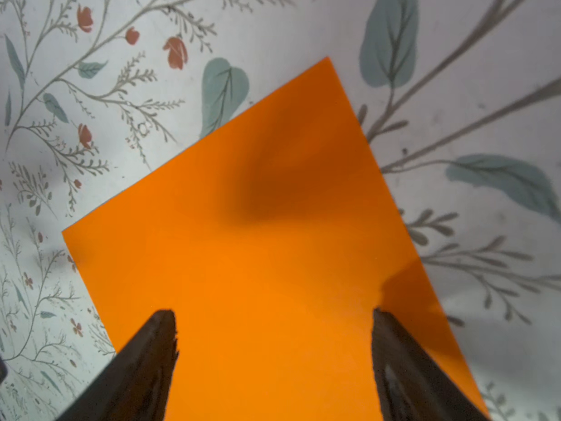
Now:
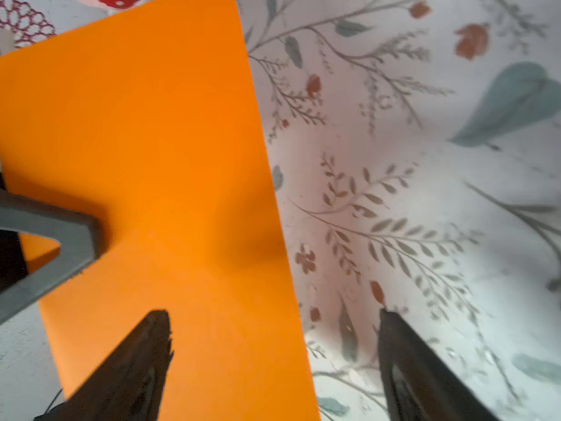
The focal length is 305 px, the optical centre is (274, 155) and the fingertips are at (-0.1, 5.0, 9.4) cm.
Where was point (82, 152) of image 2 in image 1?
out of view
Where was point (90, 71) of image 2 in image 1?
out of view
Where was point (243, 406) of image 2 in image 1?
out of view
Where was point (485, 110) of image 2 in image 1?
[208, 109]
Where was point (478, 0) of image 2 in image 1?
[166, 16]
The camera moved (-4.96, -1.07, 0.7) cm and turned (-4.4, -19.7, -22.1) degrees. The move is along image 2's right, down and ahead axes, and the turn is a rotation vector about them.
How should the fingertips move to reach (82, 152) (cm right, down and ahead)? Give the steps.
In image 1: out of view, so can't triangulate
Estimated depth ≈ 12.6 cm
Right of the camera = (x − centre x) × depth / focal length = (82 − 274) × 12.6 / 305 = -7.9 cm
Down from the camera = (y − centre y) × depth / focal length = (152 − 155) × 12.6 / 305 = -0.1 cm
From the fingertips = (right, down, depth) − fingertips = (-7.9, -0.1, 12.6) − (-0.1, 5.0, 9.4) = (-7.8, -5.1, 3.2) cm
Between the fingers? no
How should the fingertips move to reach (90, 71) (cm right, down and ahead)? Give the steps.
In image 1: out of view, so can't triangulate
Estimated depth ≈ 12.4 cm
Right of the camera ≈ -7.5 cm
Down from the camera ≈ -3.2 cm
From the fingertips = (right, down, depth) − fingertips = (-7.5, -3.2, 12.4) − (-0.1, 5.0, 9.4) = (-7.4, -8.2, 3.0) cm
Between the fingers? no
